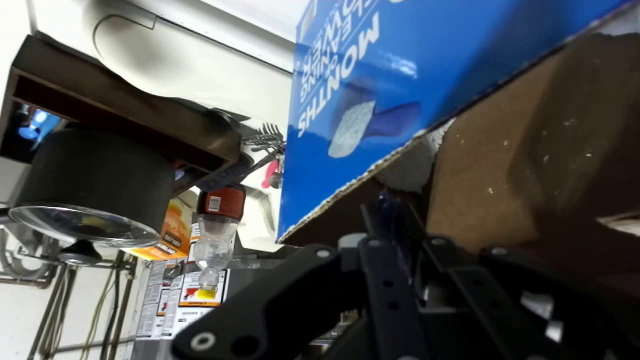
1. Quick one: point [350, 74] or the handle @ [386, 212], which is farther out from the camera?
point [350, 74]
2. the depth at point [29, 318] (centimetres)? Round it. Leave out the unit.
164
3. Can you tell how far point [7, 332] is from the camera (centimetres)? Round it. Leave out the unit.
159
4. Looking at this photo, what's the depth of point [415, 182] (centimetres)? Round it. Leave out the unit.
36
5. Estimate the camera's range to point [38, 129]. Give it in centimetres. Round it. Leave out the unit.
57
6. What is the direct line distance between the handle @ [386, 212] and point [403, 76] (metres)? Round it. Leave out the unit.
0.06
